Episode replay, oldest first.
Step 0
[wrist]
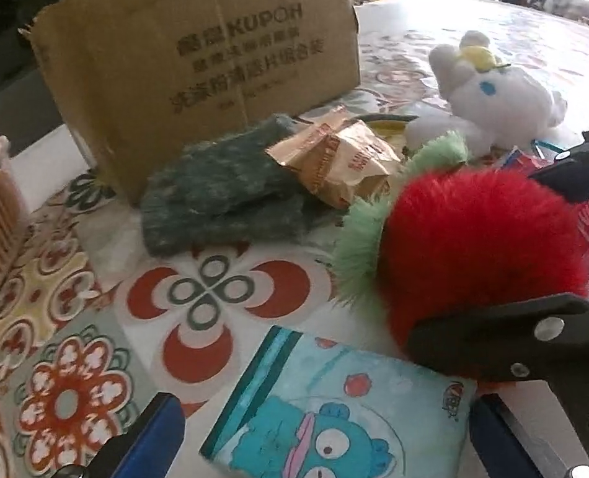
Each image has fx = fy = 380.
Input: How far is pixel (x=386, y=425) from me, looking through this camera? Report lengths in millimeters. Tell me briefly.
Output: Depth: 92mm.
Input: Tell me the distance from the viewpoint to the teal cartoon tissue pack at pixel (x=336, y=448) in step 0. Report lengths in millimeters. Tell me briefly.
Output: Close to 90mm.
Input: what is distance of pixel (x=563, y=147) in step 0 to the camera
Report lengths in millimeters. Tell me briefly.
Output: It's 225mm away.
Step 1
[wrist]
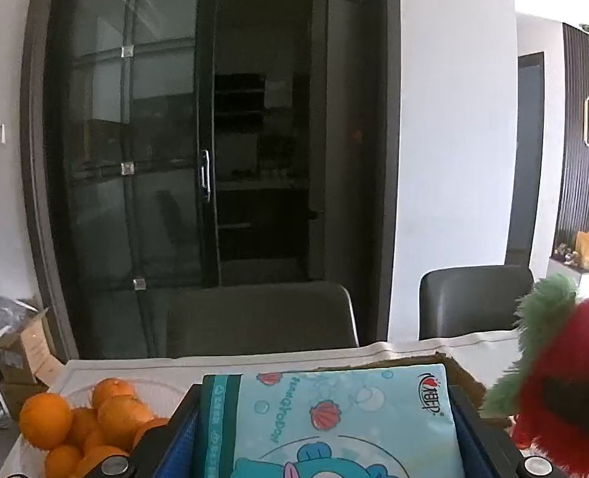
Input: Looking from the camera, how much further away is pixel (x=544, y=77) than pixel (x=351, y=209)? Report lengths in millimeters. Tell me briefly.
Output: About 684mm.
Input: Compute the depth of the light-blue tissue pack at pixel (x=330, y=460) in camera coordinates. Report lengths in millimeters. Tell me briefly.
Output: Maybe 80mm.
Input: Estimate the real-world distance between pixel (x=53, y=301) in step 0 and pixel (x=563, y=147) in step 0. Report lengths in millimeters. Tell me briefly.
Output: Approximately 364mm.
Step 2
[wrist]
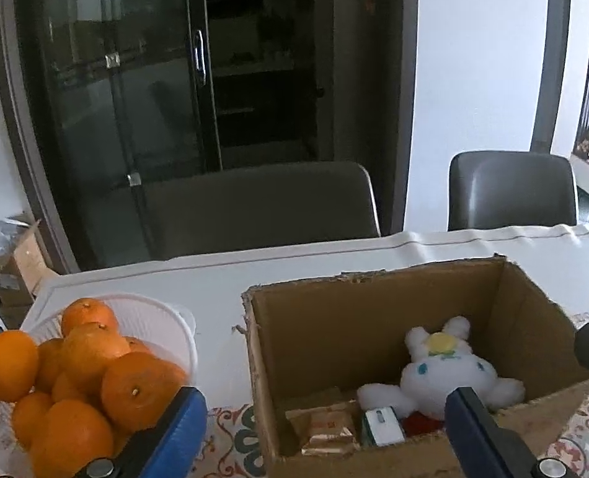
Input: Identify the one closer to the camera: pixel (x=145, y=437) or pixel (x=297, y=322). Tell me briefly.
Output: pixel (x=145, y=437)
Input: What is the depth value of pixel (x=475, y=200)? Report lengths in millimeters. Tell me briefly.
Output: Looks like 686mm.
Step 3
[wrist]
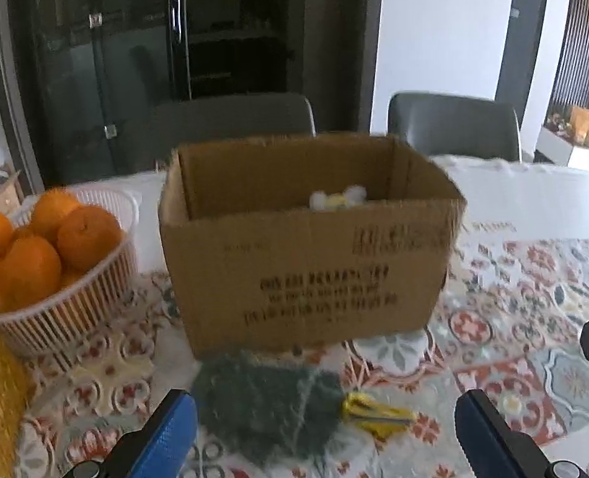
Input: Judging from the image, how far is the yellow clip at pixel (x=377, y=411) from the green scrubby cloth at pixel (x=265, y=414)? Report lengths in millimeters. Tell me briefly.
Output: About 85mm apart.
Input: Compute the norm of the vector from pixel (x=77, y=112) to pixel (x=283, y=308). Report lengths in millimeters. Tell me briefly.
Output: ~1574mm
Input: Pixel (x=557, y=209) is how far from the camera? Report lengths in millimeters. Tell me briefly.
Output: Somewhere near 589mm.
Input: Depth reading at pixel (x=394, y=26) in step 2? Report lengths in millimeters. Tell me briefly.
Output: Maybe 1236mm.
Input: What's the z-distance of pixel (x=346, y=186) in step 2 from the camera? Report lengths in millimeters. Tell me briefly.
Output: Looks like 615mm.
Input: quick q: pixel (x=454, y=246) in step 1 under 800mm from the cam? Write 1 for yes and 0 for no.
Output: 0
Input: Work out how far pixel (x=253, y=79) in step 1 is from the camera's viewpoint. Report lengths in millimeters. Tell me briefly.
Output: Depth: 1605mm.
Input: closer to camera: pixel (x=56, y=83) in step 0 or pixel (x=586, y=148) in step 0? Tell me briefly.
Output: Pixel (x=586, y=148) in step 0 is in front.
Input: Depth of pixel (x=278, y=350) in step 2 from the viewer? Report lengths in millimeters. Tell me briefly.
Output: The camera is 319mm from pixel (x=278, y=350) in step 2.
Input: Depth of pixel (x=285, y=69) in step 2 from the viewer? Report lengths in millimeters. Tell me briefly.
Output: Approximately 2986mm.
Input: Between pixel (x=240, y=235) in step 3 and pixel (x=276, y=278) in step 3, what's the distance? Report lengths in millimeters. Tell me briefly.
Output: Best guess: 48mm.
